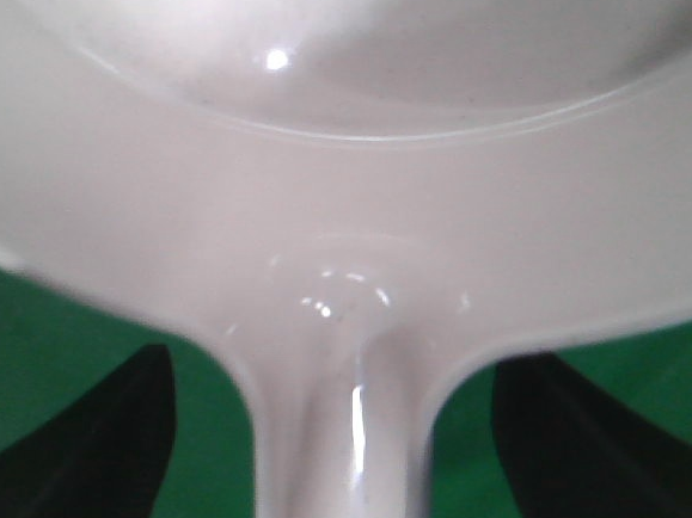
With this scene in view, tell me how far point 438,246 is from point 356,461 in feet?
0.128

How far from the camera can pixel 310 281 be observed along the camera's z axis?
0.356 ft

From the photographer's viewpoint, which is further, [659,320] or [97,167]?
[659,320]

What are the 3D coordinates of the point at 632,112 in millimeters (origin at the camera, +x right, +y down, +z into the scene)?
(52, -27, 108)

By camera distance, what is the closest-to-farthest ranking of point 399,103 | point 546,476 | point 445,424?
point 546,476 → point 399,103 → point 445,424

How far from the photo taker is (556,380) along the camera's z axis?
0.097 meters

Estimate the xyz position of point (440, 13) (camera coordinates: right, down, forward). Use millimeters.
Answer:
(19, -50, 119)

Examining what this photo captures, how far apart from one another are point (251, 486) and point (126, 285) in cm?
13.8

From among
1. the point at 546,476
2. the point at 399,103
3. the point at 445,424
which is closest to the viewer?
the point at 546,476

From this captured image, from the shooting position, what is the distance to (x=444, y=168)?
0.115 metres

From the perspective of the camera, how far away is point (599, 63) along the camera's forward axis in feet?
0.368

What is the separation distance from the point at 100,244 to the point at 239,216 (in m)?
0.025

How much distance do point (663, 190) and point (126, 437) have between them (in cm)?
9.6

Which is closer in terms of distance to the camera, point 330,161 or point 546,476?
point 546,476

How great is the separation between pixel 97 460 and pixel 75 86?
0.070 metres

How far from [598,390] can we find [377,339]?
3.5cm

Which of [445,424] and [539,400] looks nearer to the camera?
[539,400]

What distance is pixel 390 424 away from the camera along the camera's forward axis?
0.096 m

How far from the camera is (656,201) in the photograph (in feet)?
0.323

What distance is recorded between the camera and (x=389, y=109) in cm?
11.8

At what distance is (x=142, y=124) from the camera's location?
11.5 centimetres

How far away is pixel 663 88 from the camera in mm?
108

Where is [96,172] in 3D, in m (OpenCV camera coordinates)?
(-0.044, -0.015, 0.104)
